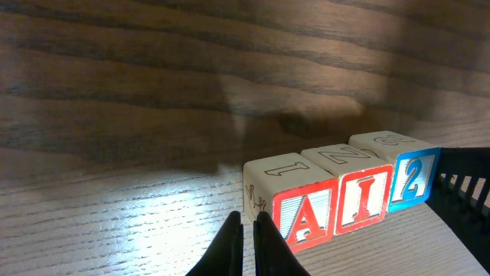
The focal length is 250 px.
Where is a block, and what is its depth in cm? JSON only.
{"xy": [410, 153], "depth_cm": 11.2}
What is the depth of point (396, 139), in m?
0.13
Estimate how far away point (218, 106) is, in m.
0.10
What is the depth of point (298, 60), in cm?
11.0
